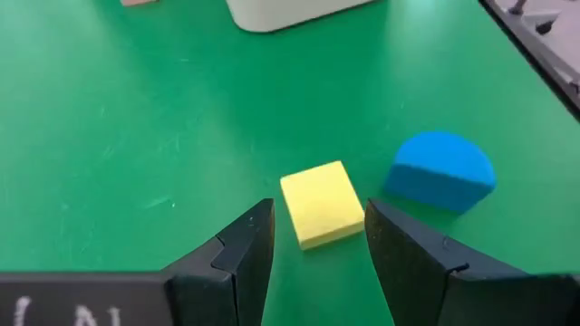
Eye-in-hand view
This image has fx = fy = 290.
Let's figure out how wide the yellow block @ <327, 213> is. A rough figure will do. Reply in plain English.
In reality, the yellow block @ <327, 213> is 1 inch wide.
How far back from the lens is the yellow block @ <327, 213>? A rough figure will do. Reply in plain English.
The yellow block @ <327, 213> has a depth from the camera of 5 inches.
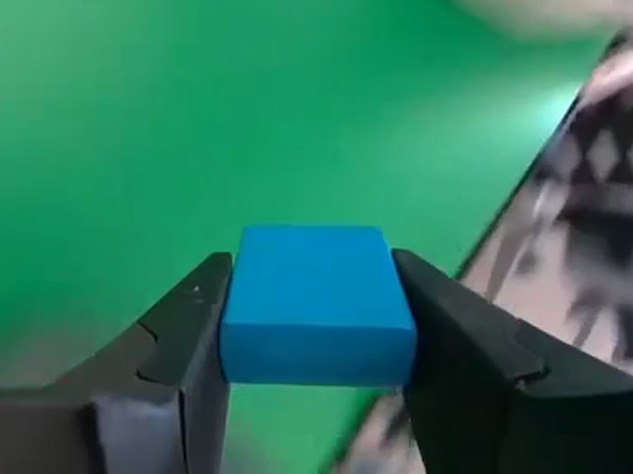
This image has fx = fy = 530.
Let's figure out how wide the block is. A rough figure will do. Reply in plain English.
In reality, the block is 1 inch wide.
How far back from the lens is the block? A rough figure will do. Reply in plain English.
The block has a depth from the camera of 3 inches.
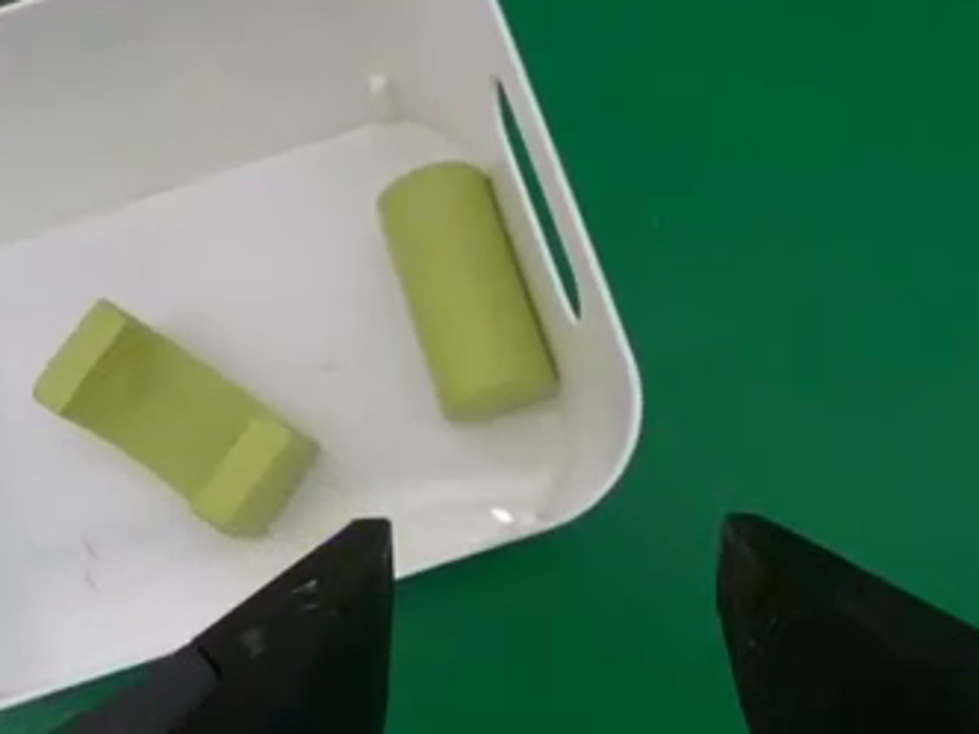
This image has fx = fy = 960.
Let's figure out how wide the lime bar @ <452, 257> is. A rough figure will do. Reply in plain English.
In reality, the lime bar @ <452, 257> is 1 inch wide.
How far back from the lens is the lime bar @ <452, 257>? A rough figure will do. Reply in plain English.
The lime bar @ <452, 257> has a depth from the camera of 9 inches.
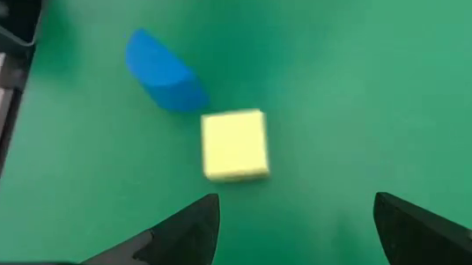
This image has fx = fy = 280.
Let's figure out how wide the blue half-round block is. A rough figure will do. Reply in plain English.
In reality, the blue half-round block is 1 inch wide.
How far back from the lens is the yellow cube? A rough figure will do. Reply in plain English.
The yellow cube has a depth from the camera of 6 inches.
